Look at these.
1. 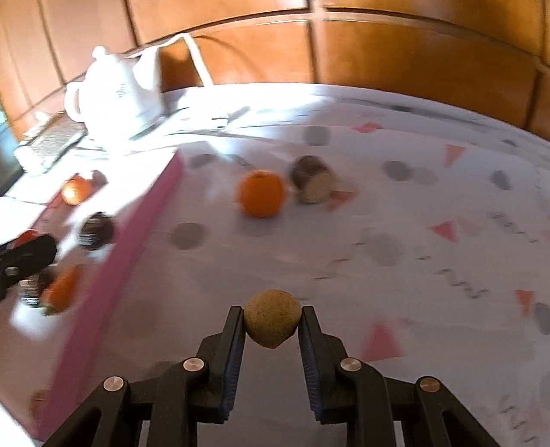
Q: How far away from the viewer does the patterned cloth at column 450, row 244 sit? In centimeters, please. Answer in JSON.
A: {"estimate_cm": 18.5}
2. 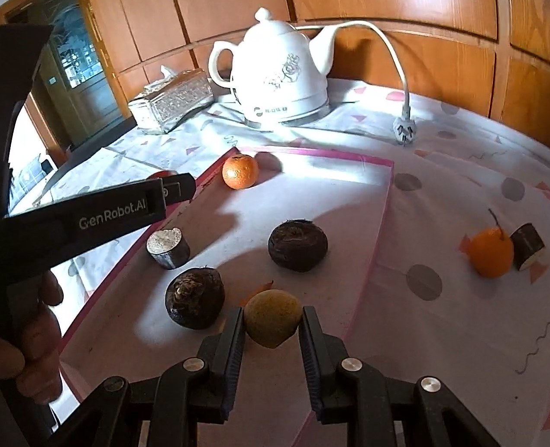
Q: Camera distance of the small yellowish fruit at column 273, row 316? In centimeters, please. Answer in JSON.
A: {"estimate_cm": 10.8}
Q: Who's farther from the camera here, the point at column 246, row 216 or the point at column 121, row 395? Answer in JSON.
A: {"estimate": "point at column 246, row 216"}
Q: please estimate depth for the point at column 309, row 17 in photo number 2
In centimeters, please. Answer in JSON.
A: {"estimate_cm": 39.6}
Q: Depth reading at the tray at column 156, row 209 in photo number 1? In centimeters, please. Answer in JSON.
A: {"estimate_cm": 23.3}
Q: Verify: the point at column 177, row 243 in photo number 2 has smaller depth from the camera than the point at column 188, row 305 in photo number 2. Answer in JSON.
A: {"estimate": false}
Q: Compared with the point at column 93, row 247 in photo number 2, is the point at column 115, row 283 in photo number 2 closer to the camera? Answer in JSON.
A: {"estimate": false}
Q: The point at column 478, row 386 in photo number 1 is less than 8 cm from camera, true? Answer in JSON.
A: {"estimate": false}
